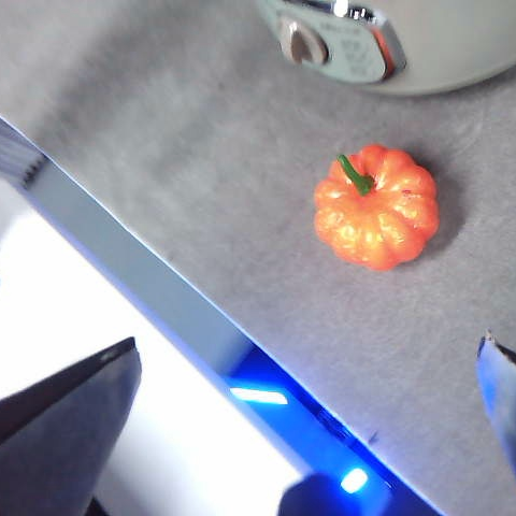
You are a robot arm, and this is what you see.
real distance the small ribbed orange pumpkin at x=375, y=206 to the sage-green electric pot at x=464, y=38 (centimeters): 10.7
required jaw opening for the small ribbed orange pumpkin at x=375, y=206 (centimeters): 8.0
distance from camera to the small ribbed orange pumpkin at x=375, y=206 (centimeters): 30.2
